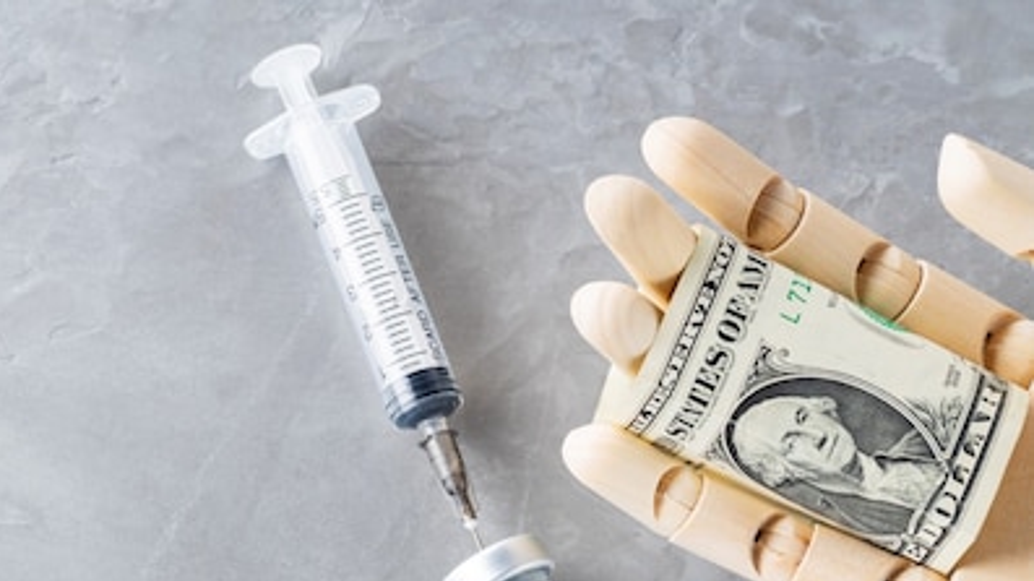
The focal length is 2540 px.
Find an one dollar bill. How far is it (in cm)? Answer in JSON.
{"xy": [819, 405], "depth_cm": 43.7}
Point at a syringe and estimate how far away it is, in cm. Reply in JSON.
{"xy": [368, 254], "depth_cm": 48.0}
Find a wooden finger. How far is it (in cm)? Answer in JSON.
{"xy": [759, 538], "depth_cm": 45.1}
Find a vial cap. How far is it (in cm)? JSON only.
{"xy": [490, 571], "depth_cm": 45.7}
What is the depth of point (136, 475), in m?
0.49
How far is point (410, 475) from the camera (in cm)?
48.6
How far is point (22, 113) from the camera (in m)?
0.50
